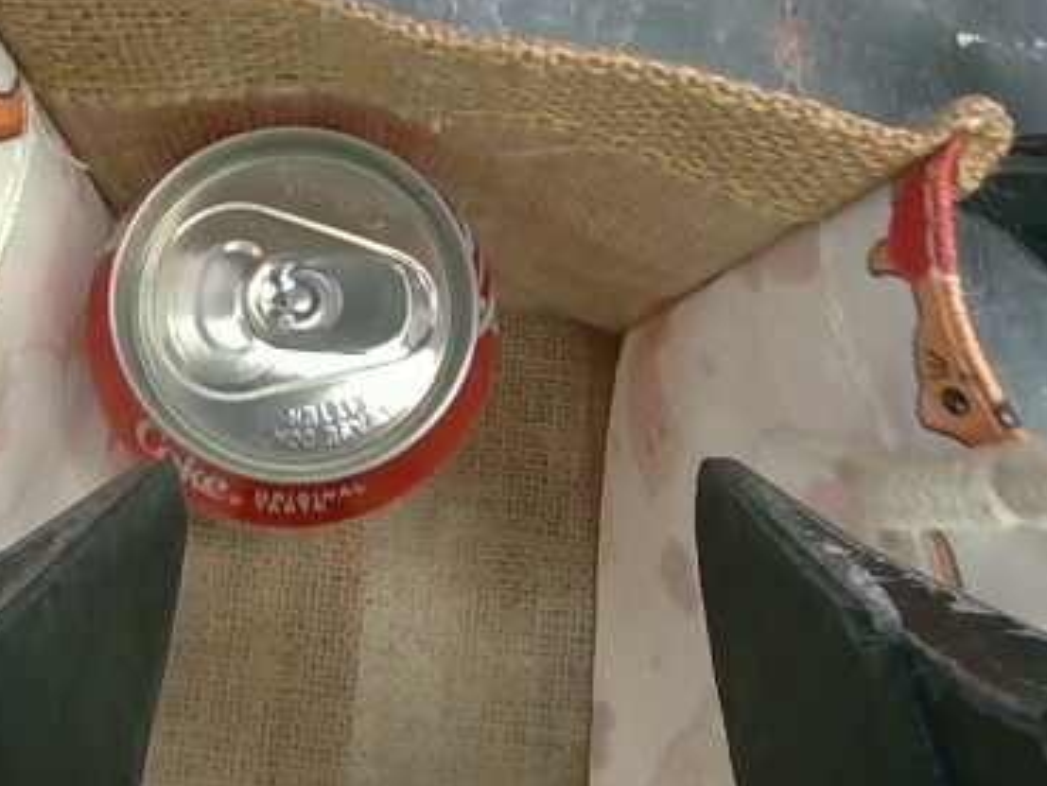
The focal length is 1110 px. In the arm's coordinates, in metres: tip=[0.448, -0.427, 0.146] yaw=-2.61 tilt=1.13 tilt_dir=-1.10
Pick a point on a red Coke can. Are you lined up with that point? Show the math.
Red Coke can: pixel (293, 327)
Going straight down, the gripper lands at: (419, 495)
Gap right in the image ≈ -0.019 m
Gap up in the image ≈ 0.023 m
Image right, in the arm's axes = (cos(yaw), sin(yaw)) = (cos(-2.61), sin(-2.61)) = (-0.862, -0.507)
Image up, in the arm's axes = (-sin(yaw), cos(yaw)) = (0.507, -0.862)
Move = gap right · image right + gap up · image up = -0.019 · (-0.862, -0.507) + 0.023 · (0.507, -0.862) = (0.028, -0.010) m
Target = tip + move = (0.448, -0.427) + (0.028, -0.010) = (0.476, -0.437) m
Distance to move = √(0.028² + (-0.010)²) = 0.030 m
Lined up (within 0.02 m)? 0.030 ≥ 0.02, so no
